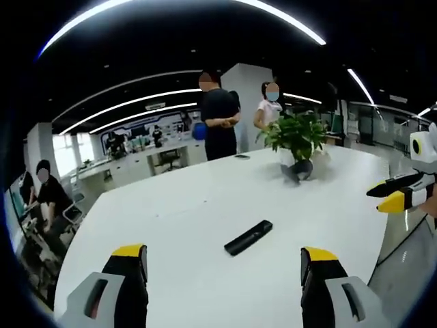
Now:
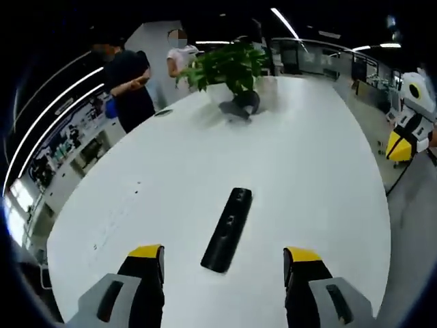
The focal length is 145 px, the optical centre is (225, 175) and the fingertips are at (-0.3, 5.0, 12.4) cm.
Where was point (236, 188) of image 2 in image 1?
[265, 220]
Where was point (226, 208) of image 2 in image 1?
[254, 228]
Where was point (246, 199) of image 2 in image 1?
[268, 228]
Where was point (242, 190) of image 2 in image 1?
[268, 222]
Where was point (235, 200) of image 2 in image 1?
[262, 226]
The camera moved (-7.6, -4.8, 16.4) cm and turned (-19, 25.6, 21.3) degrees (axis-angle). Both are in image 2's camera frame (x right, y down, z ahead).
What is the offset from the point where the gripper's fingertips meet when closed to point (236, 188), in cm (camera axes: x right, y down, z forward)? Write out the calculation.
Match in image 1: (265, 220)
Lens distortion: too large to triangulate
Estimated depth ≈ 26.5 cm
Right of the camera = (x − centre x) × depth ÷ focal length = (236 − 225) × 26.5 ÷ 145 = 2.0 cm
Down from the camera = (y − centre y) × depth ÷ focal length = (188 − 175) × 26.5 ÷ 145 = 2.4 cm
Offset = (right, down, depth) − fingertips = (2.0, 2.4, 26.5) − (-0.3, 5.0, 12.4) = (2.3, -2.6, 14.1) cm
Between the fingers? no
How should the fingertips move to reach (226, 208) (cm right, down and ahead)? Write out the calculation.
Match in image 1: (254, 228)
Lens distortion: small
With the camera's turn undone = (254, 228) rotated by (19, -25.6, -21.3) degrees = (197, 177)
Parallax in y = 177 − 208 = -31 px
Pixels from centre = 177 − 175 = 2 px
Depth = (focal length × move down − pixels from centre × move ahead) ÷ parallax = (145 × (-4.8) − 2 × 16.4) ÷ (-31) = (-696 − 32.8) ÷ (-31) = -728.8 ÷ (-31) = 23.5 cm
Right of the camera ≈ 0.1 cm
Down from the camera ≈ 5.6 cm
Offset = (right, down, depth) − fingertips = (0.1, 5.6, 23.5) − (-0.3, 5.0, 12.4) = (0.4, 0.6, 11.1) cm
Between the fingers? no
